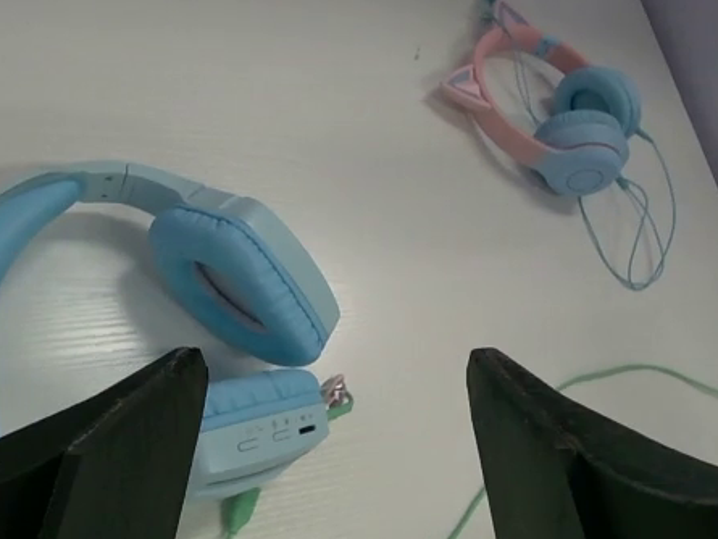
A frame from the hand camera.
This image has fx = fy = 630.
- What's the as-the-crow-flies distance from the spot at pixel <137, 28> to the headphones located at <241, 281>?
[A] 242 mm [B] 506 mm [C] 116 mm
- A
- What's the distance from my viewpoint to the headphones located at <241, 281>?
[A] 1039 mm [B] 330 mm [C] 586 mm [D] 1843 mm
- B
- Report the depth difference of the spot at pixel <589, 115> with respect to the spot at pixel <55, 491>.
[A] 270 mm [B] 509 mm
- B
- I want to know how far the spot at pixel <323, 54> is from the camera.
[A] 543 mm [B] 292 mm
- A
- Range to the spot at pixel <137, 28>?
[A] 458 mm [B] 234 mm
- A
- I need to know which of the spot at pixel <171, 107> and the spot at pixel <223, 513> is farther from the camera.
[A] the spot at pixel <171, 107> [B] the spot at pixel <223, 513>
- A
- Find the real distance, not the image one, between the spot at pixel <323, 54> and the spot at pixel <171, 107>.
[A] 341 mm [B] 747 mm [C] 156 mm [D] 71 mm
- C
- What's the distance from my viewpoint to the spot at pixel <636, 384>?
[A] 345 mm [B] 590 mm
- B
